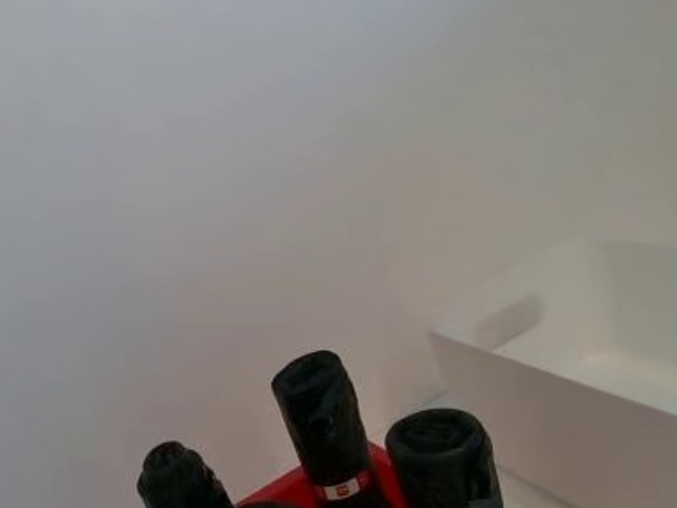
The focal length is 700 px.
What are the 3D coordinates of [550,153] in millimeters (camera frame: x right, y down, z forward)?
(204, -97, 697)

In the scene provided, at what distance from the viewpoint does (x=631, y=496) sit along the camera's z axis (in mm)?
411

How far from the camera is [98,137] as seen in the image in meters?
0.473

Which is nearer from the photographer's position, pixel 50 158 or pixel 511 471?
pixel 50 158

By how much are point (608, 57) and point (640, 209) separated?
0.168m

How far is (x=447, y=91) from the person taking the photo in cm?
62.4

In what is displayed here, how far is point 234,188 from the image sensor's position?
0.530 m

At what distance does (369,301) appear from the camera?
1.996ft

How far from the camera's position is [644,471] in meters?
0.393

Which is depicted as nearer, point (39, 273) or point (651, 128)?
point (39, 273)

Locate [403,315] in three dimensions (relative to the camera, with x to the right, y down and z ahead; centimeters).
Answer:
(5.7, 5.6, 62.9)

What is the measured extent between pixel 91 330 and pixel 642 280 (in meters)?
0.438

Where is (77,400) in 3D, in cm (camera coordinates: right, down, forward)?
(-18.6, 10.5, 48.1)

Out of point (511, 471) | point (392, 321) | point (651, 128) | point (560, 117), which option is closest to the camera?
point (511, 471)

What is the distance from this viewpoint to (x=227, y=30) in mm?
514

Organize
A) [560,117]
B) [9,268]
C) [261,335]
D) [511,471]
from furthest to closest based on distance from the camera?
[560,117] → [261,335] → [511,471] → [9,268]

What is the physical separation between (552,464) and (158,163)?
342 millimetres

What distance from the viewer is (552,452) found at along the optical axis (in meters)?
0.460

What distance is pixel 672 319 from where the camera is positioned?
22.70 inches

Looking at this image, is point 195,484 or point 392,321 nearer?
point 195,484

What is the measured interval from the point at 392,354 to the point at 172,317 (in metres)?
0.211

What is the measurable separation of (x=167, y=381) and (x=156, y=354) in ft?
0.076

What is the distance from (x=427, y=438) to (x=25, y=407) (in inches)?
11.67
